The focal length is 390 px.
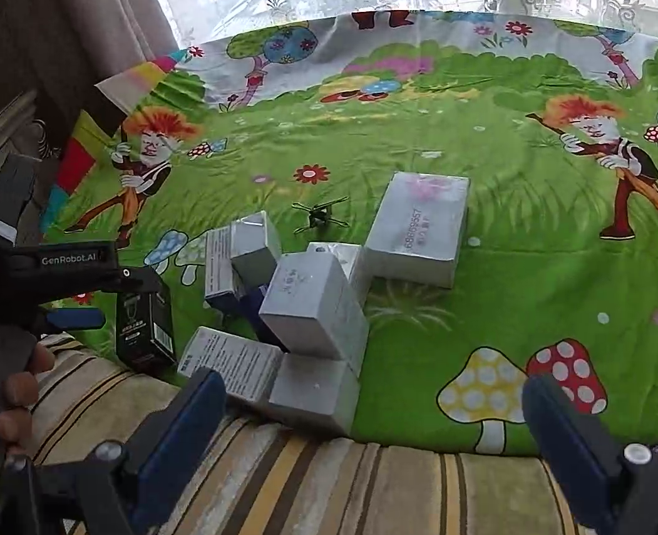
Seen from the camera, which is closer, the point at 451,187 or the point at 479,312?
the point at 479,312

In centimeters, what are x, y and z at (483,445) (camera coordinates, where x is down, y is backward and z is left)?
(11.0, -20.3, -9.1)

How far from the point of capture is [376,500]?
15.9cm

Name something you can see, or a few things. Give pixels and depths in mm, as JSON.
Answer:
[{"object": "striped cushion", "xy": [343, 529], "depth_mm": 144}, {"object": "black box", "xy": [143, 321], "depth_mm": 277}, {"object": "large flat white box", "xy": [422, 225], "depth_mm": 272}]

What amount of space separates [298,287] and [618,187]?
315 mm

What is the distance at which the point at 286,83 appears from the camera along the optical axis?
0.57m

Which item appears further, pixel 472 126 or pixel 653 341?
pixel 472 126

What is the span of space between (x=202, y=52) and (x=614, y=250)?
0.74 m

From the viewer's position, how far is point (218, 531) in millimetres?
142

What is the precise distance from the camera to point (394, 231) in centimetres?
27.7

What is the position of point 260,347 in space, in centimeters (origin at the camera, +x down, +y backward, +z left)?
(5.0, -23.7, 4.4)

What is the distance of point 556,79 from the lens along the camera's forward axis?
420 millimetres

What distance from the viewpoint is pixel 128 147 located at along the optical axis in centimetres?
49.6

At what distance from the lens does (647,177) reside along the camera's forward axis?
28.9 centimetres

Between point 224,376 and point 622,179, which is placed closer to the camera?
point 224,376

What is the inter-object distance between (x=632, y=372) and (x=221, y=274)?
0.31 m

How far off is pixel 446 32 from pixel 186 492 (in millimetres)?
659

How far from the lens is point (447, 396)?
0.23m
